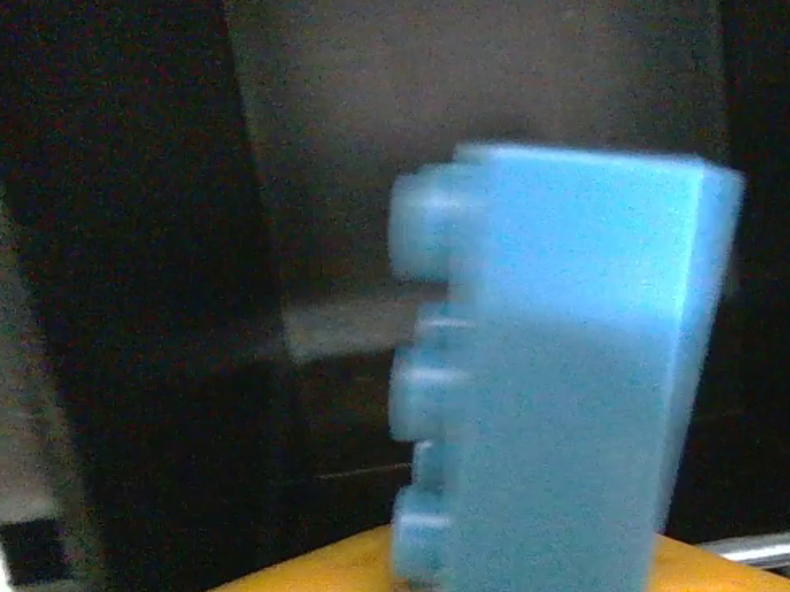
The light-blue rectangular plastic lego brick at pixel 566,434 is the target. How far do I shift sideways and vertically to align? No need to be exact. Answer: right 0 centimeters, then up 4 centimeters
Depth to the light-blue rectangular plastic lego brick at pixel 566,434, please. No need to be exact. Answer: around 5 centimeters
